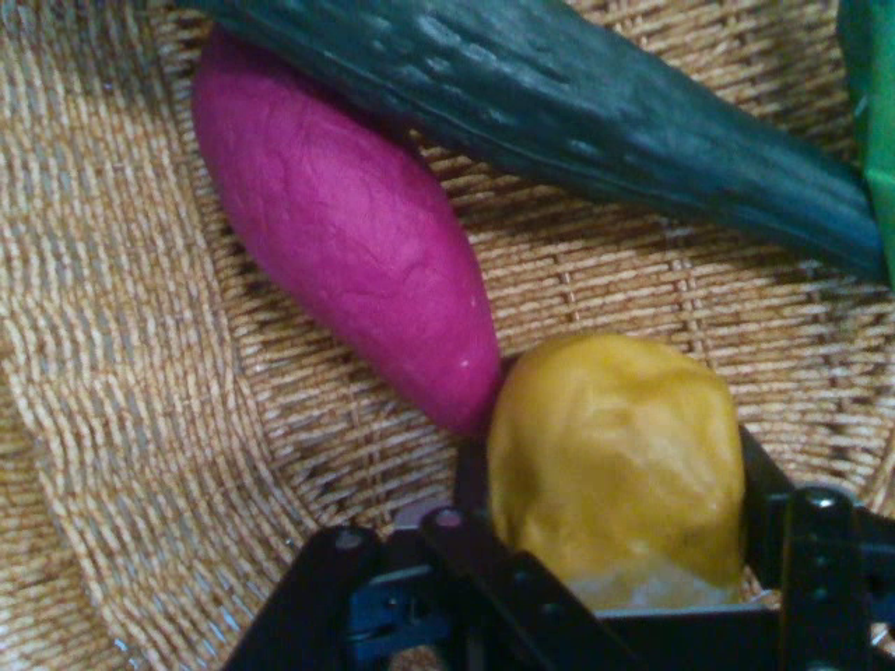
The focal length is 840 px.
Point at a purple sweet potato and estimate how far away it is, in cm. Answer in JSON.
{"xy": [343, 231], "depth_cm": 16.9}
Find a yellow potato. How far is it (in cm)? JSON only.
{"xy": [616, 469], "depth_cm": 15.5}
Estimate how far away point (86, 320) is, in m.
0.202
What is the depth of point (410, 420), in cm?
22.1
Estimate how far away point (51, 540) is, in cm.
18.0
